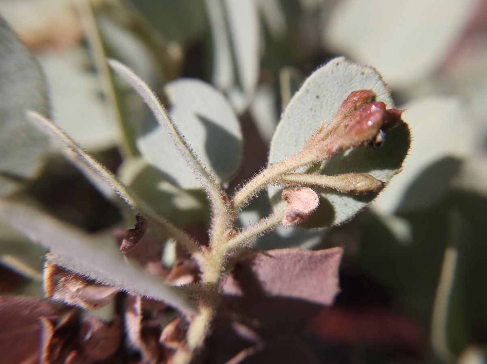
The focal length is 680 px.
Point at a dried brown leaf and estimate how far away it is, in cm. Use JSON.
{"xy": [273, 296], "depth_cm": 10.3}
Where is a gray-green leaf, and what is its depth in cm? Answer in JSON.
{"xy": [350, 160], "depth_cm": 9.3}
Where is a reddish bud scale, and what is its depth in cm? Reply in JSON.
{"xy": [356, 128], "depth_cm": 8.4}
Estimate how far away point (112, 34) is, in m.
0.14
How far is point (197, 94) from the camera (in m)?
0.11
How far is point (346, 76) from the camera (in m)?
0.09
